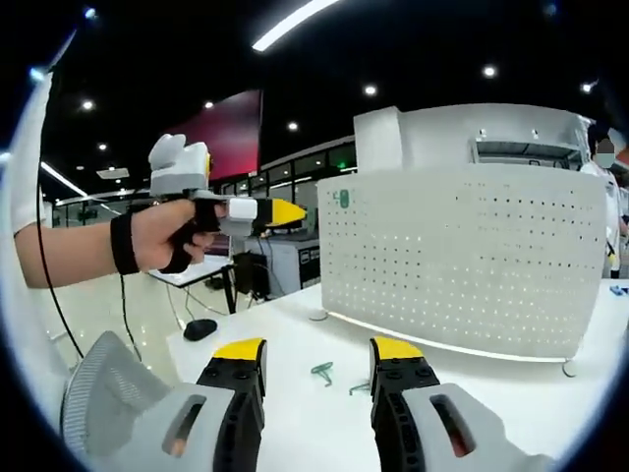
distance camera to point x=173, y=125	68 centimeters
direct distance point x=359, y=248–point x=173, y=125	98 centimeters
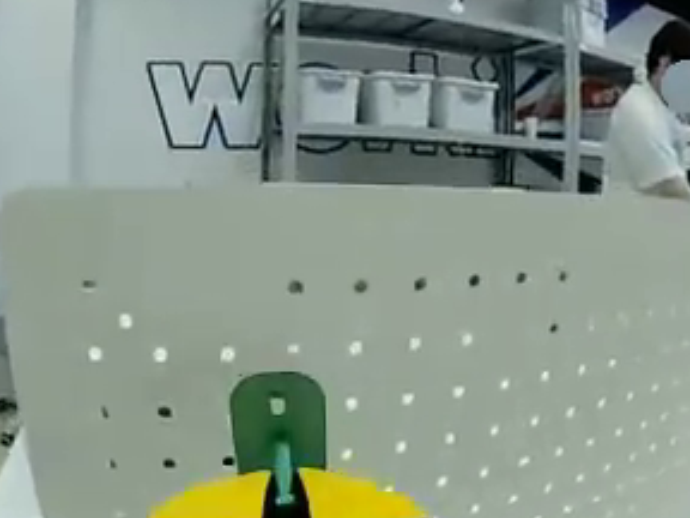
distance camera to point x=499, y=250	21 centimeters
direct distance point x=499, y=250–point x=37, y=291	19 centimeters
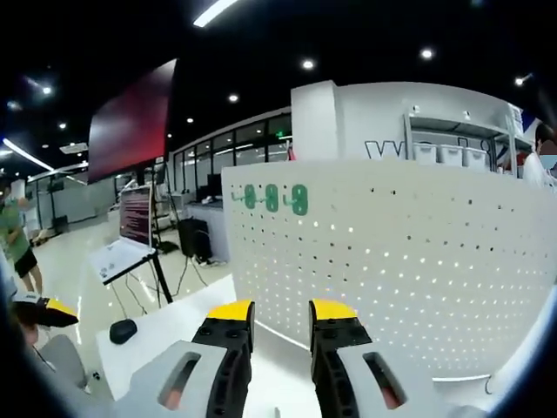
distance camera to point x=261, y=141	380 centimeters
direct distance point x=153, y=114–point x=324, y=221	56 centimeters
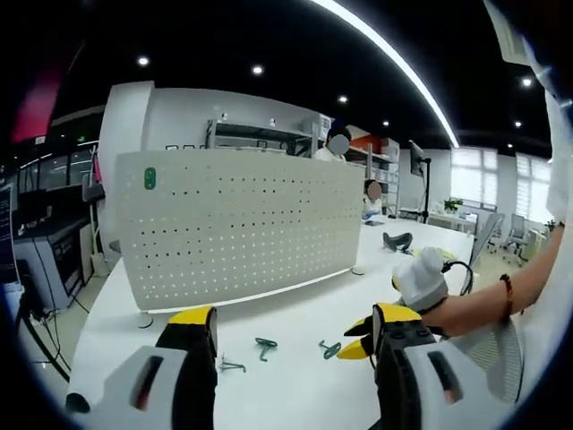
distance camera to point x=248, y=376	23 centimeters
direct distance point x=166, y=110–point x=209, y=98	70 centimeters
